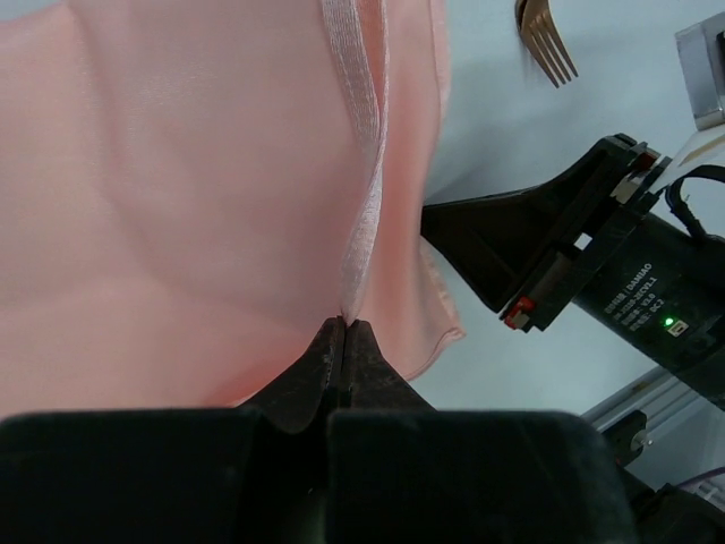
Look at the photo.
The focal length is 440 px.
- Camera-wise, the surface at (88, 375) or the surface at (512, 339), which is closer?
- The surface at (88, 375).
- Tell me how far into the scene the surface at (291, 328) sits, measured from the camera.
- 25.6 centimeters.
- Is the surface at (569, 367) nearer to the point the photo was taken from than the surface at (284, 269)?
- No.
